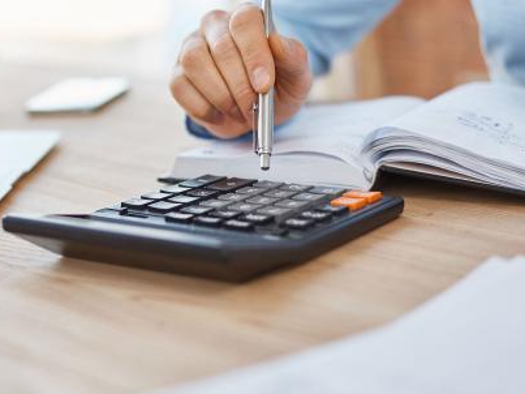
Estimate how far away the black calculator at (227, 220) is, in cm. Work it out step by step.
Endpoints: (2, 223), (402, 200)
Real size ≈ 27.2 cm
Size in pixels = √((402 - 2)² + (223 - 200)²) = 401 px
Focal length ≈ 1070 px
Depth = focal length · real size / size in pixels = 1070 · 27.2 / 401 = 72.6 cm
